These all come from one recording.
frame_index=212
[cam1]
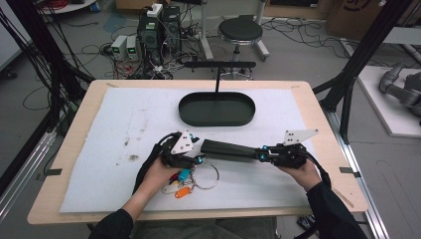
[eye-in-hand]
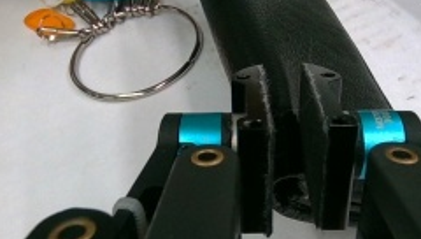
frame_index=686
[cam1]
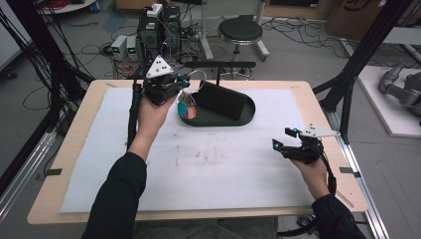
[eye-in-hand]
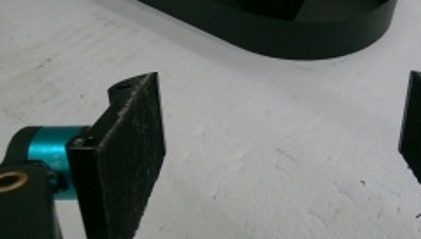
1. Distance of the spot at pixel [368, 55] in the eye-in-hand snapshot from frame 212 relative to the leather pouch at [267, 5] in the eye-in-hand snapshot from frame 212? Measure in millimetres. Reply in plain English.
It comes to 86 millimetres.
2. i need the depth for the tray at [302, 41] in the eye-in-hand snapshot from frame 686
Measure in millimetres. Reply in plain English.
The tray at [302, 41] in the eye-in-hand snapshot from frame 686 sits about 241 millimetres away.
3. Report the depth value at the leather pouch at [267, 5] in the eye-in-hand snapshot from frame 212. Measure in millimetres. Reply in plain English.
Roughly 169 millimetres.
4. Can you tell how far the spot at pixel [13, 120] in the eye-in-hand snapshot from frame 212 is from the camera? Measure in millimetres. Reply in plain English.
It's 234 millimetres away.
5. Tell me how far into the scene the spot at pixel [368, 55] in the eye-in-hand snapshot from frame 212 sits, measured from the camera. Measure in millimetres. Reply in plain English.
218 millimetres or so.
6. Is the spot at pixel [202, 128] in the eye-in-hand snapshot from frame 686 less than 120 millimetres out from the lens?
no
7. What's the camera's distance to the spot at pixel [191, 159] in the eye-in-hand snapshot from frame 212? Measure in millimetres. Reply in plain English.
Close to 75 millimetres.
